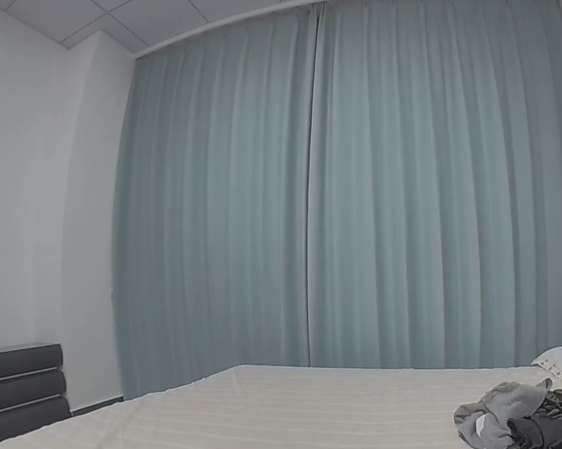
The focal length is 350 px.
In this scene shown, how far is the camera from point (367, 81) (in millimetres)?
2169

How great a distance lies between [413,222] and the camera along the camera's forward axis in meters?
1.844

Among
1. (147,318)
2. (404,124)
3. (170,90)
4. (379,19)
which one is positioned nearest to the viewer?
(404,124)

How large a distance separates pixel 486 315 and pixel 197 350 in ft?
6.033

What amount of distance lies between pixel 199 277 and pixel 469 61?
2.191 meters

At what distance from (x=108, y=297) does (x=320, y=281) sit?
68.59 inches

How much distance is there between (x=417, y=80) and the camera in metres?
2.049

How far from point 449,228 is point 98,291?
2.507 metres

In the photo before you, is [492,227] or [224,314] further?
[224,314]

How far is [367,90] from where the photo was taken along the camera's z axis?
84.68 inches

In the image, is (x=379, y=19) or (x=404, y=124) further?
(x=379, y=19)

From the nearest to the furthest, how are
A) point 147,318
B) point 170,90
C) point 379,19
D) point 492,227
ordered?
1. point 492,227
2. point 379,19
3. point 147,318
4. point 170,90

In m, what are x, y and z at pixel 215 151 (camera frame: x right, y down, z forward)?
(-0.451, -0.497, 2.497)

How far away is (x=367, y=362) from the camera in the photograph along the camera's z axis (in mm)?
1767

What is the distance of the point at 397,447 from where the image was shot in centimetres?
57.6

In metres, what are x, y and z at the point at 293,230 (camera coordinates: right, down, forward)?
(0.071, 0.034, 2.119)

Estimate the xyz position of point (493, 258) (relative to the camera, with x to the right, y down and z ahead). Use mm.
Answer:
(1123, 131, 1632)

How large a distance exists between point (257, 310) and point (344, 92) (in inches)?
57.46

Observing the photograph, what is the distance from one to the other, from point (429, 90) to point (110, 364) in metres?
2.952

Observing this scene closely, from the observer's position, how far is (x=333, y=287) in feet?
6.377

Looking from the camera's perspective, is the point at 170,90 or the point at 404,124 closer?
the point at 404,124

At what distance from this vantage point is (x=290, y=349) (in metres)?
1.963

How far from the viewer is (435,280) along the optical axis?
1723 millimetres
